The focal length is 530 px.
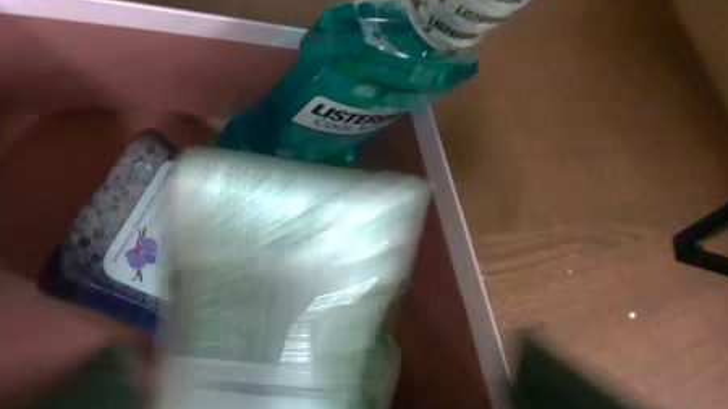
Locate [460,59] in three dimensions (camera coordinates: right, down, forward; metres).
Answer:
(0.037, -0.056, 0.202)

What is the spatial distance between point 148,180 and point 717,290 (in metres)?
0.59

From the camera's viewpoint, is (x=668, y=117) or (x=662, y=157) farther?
(x=668, y=117)

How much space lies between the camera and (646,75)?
658mm

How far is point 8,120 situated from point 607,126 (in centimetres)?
53.1

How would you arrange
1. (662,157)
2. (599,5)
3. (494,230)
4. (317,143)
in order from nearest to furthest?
(317,143) < (494,230) < (662,157) < (599,5)

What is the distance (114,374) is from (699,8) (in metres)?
0.94

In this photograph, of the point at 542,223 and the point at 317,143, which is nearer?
the point at 317,143

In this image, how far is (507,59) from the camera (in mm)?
492

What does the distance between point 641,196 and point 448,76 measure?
1.378 feet

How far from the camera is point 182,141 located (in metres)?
0.27

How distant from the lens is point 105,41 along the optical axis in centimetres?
18.9

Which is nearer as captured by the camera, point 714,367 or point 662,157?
point 714,367

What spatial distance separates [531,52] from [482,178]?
18.3cm

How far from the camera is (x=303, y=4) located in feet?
1.20

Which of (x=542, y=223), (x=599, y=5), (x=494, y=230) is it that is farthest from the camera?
(x=599, y=5)

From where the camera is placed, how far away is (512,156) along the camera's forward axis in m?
0.45

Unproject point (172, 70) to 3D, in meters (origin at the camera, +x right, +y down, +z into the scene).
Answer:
(-0.085, -0.059, 0.223)

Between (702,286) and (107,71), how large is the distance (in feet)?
1.91

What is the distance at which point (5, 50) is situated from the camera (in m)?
0.17

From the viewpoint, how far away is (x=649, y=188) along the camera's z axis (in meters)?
0.56

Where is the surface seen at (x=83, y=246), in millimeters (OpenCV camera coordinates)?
(-109, 16, 196)

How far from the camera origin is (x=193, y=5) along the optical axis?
0.31 metres
